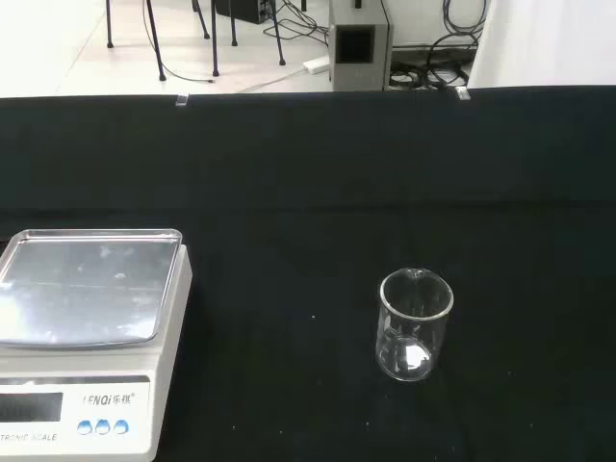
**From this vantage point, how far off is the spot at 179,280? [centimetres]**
About 63.0 centimetres from the camera.

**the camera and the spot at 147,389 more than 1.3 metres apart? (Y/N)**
N.

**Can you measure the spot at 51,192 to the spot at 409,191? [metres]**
Somewhere around 0.503 metres.

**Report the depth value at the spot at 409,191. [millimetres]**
The depth is 838 millimetres.

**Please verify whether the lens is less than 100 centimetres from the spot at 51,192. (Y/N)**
Y.

